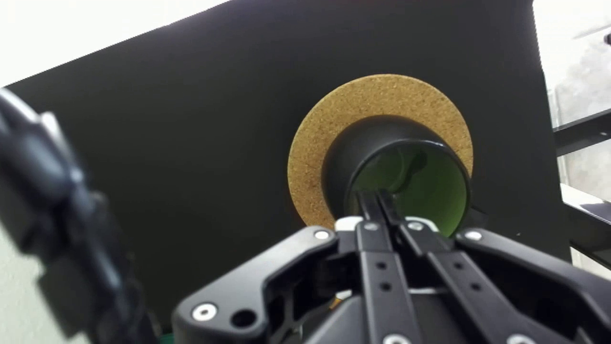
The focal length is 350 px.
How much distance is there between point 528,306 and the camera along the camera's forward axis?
4.06 inches

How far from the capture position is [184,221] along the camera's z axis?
35.7 cm

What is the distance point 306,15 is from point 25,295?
340 mm

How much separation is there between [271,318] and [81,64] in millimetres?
322

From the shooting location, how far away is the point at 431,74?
331 mm

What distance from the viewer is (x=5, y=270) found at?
0.284 m

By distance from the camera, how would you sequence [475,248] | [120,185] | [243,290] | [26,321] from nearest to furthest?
[243,290], [475,248], [26,321], [120,185]

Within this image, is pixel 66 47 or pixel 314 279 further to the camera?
pixel 66 47

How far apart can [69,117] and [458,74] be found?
0.366 meters

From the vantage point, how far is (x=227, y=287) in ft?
0.305

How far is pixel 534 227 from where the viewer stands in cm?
37.6

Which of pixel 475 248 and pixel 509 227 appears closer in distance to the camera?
pixel 475 248

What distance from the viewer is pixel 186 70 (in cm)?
32.1

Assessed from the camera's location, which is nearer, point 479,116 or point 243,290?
point 243,290

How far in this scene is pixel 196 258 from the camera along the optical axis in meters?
0.369

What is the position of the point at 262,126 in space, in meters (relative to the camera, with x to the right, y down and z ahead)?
(-0.044, -0.045, 0.336)

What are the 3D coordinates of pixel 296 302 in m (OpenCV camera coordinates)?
(-0.004, 0.042, 0.115)

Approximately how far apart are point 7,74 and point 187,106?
159 millimetres

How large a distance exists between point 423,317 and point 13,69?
39.1 centimetres

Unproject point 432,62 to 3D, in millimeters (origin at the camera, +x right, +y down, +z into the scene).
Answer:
(116, -104, 328)

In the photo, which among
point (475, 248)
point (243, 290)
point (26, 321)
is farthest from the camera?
point (26, 321)

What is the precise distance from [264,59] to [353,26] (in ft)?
0.284

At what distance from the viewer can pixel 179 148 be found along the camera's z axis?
33.8 cm
